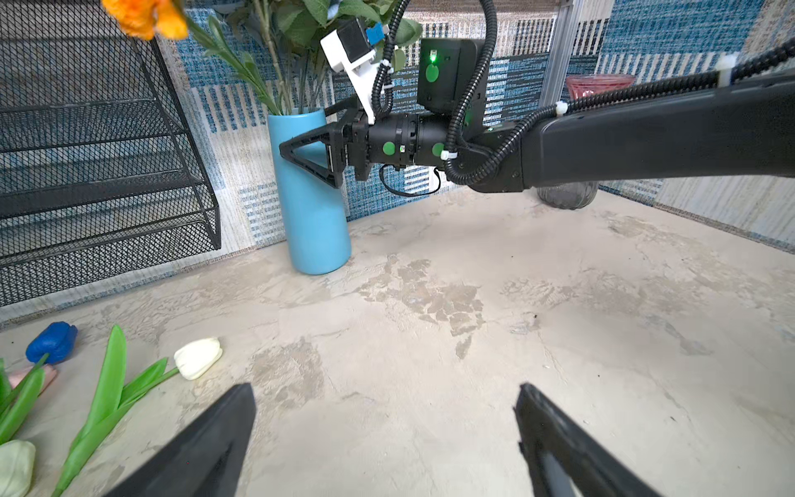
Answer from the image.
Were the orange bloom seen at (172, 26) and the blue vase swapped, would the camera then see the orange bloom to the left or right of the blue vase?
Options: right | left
right
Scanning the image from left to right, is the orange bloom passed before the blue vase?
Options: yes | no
yes
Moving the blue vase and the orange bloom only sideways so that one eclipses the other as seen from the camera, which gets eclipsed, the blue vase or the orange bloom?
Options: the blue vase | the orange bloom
the blue vase
